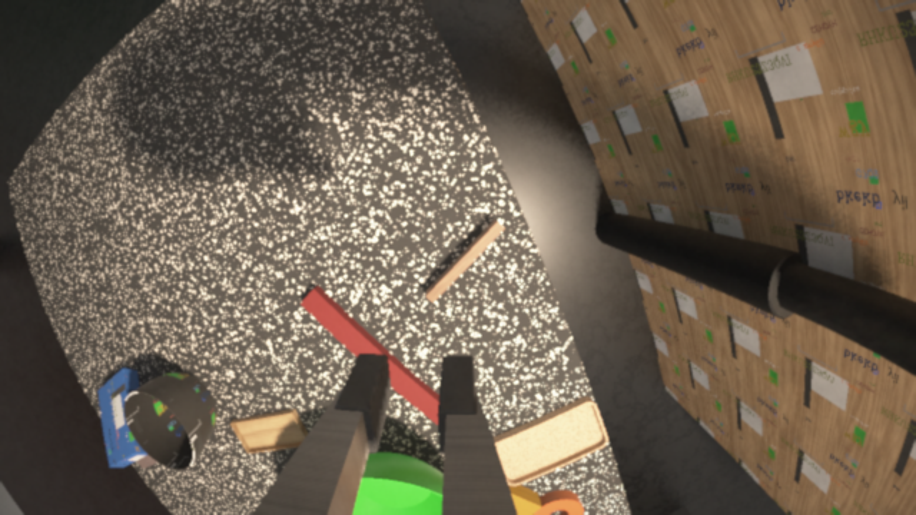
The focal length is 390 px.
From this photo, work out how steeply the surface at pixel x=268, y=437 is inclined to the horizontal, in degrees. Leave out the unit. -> 0
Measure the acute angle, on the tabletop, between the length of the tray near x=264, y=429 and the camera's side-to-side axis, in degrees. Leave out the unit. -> 17
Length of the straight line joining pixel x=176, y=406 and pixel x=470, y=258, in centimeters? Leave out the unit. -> 35
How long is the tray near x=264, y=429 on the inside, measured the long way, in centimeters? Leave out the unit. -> 9
